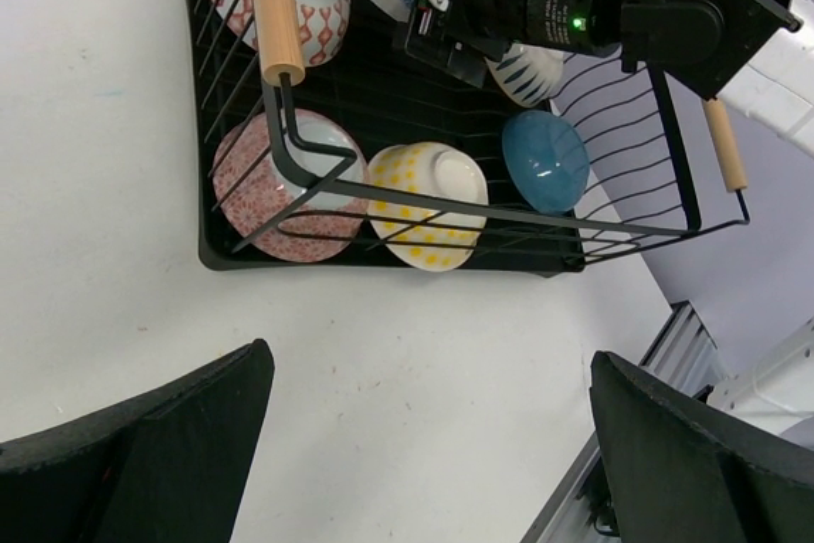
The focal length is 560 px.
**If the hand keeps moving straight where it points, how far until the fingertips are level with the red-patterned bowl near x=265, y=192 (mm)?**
200 mm

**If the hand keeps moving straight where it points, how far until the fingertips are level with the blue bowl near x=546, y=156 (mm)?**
381 mm

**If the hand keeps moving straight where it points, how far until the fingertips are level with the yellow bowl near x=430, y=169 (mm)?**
279 mm

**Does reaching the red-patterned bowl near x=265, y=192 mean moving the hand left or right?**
left

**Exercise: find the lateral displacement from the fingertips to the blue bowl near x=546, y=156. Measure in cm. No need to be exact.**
right: 10 cm

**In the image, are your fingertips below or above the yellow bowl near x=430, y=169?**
below

